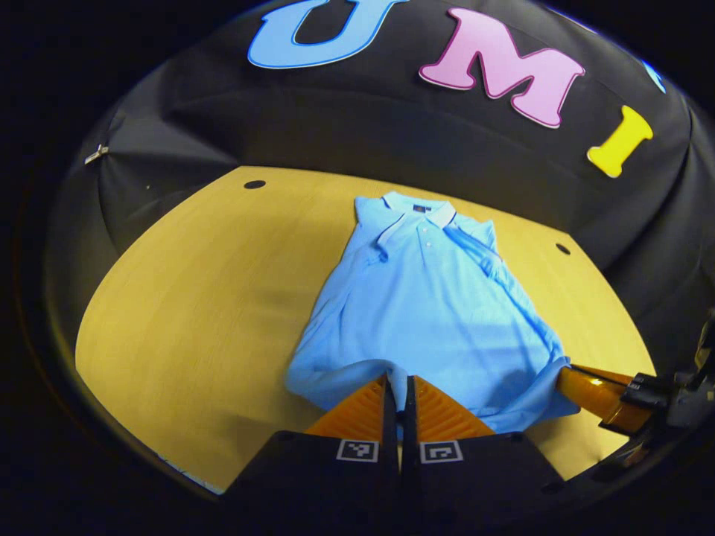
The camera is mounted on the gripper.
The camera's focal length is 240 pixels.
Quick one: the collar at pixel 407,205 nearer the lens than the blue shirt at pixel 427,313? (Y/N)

N

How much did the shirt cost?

Can't tell from the photo.

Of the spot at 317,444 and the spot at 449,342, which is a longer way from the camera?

the spot at 449,342

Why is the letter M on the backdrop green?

The letter M isn't green; it's pink.

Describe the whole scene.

A short-sleeved polo shirt is laid out on a light wooden table, with gripper fingers holding its lower edge at two places. Behind the table hangs a dark cloth with large colourful letters on it. The view is rounded and dark at the edges, as if through a wide fisheye lens.

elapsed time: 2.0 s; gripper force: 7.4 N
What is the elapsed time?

The elapsed time is 2.0 s.

